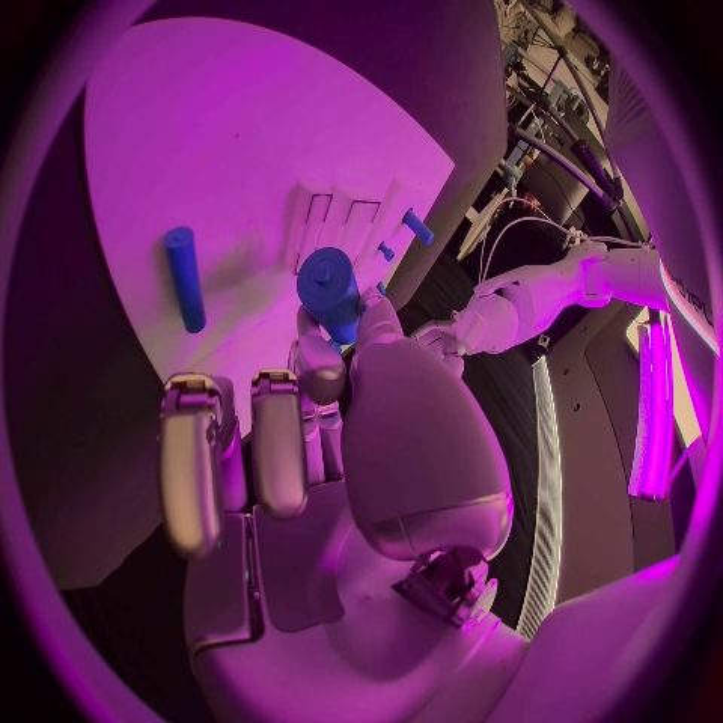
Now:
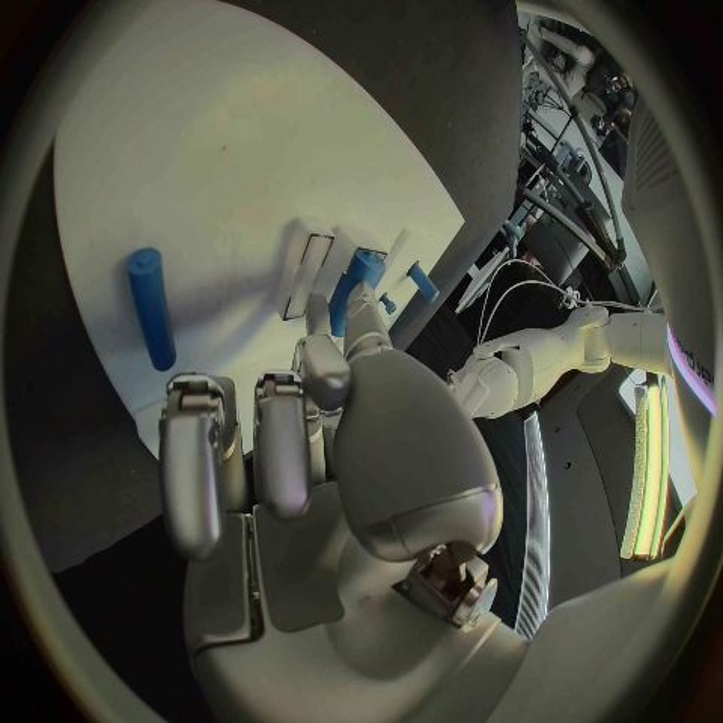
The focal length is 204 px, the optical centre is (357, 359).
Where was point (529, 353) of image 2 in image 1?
[528, 288]
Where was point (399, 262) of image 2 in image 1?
[394, 210]
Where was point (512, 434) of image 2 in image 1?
[520, 376]
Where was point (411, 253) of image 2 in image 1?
[404, 201]
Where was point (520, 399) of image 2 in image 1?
[521, 333]
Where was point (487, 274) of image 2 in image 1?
[487, 217]
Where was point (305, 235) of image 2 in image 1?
[307, 197]
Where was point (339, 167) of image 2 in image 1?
[332, 135]
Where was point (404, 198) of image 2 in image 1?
[392, 151]
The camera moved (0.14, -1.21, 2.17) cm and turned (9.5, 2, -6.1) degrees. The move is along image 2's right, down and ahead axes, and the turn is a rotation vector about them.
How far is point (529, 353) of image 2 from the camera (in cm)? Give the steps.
In image 1: (528, 288)
Lens distortion: too large to triangulate
Estimated depth ≈ 28.5 cm
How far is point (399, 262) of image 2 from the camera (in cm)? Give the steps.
In image 1: (394, 210)
Lens distortion: too large to triangulate
Estimated depth ≈ 21.2 cm
